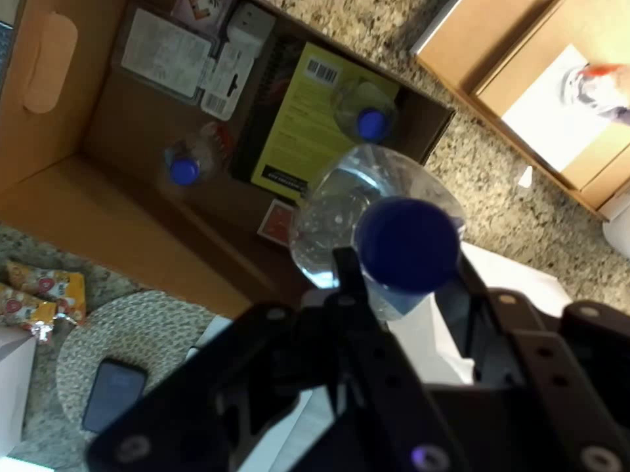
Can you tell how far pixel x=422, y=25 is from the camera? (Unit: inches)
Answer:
26.0 in or so.
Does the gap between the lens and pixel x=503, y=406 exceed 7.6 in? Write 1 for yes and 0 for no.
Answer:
0
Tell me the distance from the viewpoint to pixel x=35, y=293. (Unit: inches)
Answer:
26.9 in from the camera.
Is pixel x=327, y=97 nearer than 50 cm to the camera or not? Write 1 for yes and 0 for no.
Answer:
0
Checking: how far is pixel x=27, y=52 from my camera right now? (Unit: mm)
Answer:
Somewhere near 451 mm.
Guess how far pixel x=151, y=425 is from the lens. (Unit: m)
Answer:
About 0.085 m.
